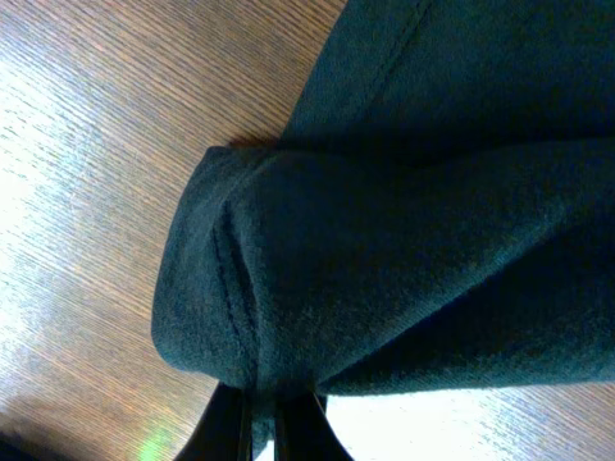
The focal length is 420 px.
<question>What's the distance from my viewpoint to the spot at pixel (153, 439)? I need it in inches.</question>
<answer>9.2 inches.</answer>
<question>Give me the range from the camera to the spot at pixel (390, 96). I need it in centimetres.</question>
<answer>15.3 centimetres.</answer>
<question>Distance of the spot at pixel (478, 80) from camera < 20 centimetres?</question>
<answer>Yep.</answer>
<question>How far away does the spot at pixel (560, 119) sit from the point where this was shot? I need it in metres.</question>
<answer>0.155 metres.</answer>
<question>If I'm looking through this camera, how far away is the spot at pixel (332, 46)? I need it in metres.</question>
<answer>0.147 metres.</answer>
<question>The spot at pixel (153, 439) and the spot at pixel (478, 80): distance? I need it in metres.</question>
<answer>0.245 metres.</answer>
